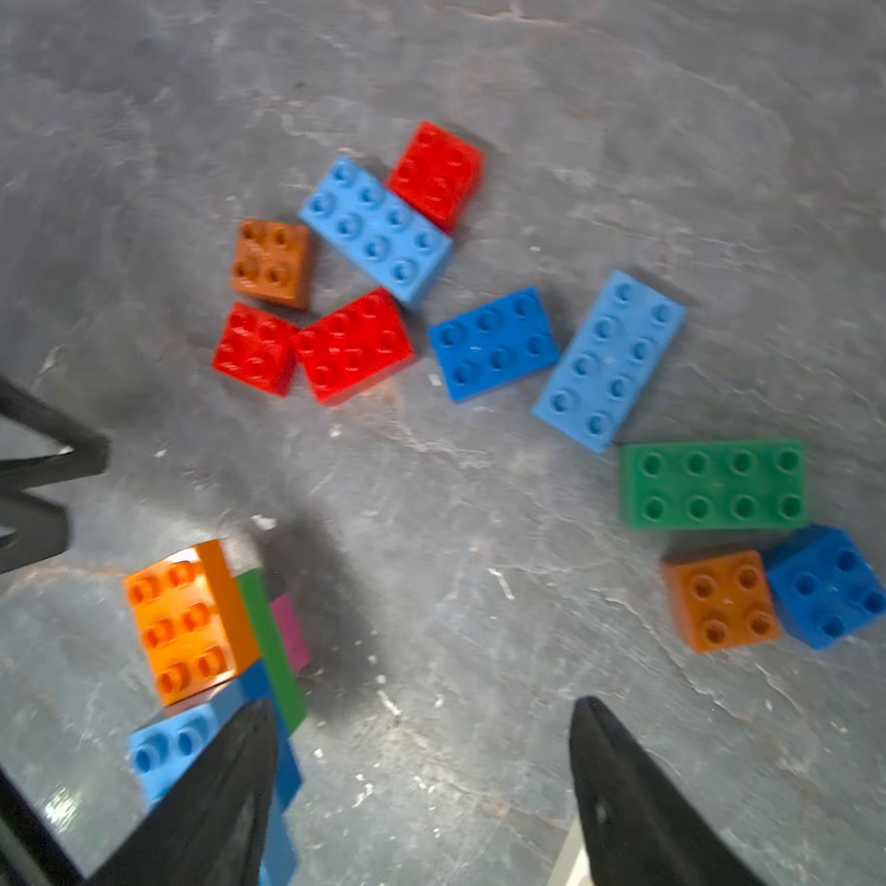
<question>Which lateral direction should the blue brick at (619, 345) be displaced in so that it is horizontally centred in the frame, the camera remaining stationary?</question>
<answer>left</answer>
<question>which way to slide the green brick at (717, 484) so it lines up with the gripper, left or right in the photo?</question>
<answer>left</answer>
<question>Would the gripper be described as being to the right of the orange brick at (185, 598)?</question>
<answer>yep</answer>
